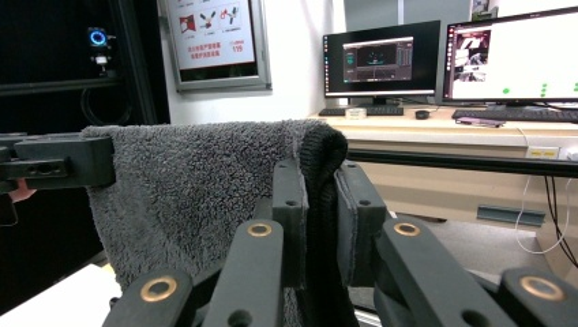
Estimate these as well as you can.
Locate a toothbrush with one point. Not in view.
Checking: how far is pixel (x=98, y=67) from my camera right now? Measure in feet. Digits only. 4.7
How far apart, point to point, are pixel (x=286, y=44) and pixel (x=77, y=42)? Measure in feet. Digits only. 3.1
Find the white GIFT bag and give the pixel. Not in this picture.
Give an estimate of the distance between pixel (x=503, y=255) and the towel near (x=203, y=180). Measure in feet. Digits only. 6.1
